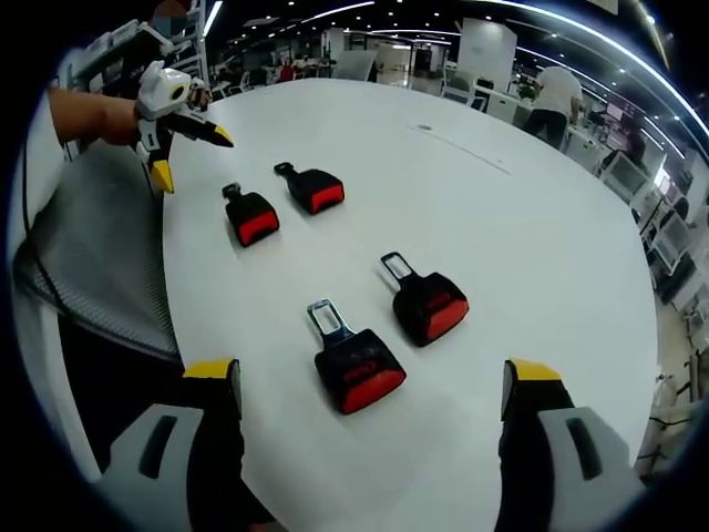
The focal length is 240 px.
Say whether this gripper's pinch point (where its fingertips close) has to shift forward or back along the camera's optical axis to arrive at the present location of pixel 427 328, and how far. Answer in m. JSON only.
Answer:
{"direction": "forward", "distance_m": 0.044}

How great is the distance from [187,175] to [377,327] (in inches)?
19.42

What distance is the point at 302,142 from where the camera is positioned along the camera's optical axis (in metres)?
0.45

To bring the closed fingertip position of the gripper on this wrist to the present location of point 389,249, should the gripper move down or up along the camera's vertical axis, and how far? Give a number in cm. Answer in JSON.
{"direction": "up", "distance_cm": 7.9}

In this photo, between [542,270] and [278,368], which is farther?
[542,270]

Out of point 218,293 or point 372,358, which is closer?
point 372,358

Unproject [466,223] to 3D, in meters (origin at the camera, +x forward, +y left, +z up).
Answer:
(0.287, -0.142, 0.057)

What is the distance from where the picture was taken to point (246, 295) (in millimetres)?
200

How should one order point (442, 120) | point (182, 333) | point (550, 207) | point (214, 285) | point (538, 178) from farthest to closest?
point (442, 120) > point (538, 178) > point (550, 207) > point (214, 285) > point (182, 333)

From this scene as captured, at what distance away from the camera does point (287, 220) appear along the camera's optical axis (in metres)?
0.27

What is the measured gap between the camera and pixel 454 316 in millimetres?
178

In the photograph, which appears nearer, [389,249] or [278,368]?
[278,368]

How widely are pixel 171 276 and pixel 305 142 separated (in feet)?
1.25

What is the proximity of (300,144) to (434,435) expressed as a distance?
0.52m

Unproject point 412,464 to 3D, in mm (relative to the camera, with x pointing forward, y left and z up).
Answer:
(114, -36, -135)

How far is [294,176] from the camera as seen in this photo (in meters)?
0.29

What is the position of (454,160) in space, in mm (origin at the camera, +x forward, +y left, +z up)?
(436, -201, 226)

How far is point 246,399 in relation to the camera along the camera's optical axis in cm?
13.9

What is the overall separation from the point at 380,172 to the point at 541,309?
31.0 centimetres

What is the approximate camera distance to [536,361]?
0.528 feet

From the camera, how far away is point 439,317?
6.77 inches

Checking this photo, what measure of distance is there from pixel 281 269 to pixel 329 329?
81 millimetres

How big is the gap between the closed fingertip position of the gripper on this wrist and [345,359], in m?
0.03

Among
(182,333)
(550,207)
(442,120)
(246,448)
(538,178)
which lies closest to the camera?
(246,448)

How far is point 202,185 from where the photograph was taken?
34.2 cm

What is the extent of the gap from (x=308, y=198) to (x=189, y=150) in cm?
55.0

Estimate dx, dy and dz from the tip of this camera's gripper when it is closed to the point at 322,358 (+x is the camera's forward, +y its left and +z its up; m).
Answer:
(0.026, 0.030, -0.002)
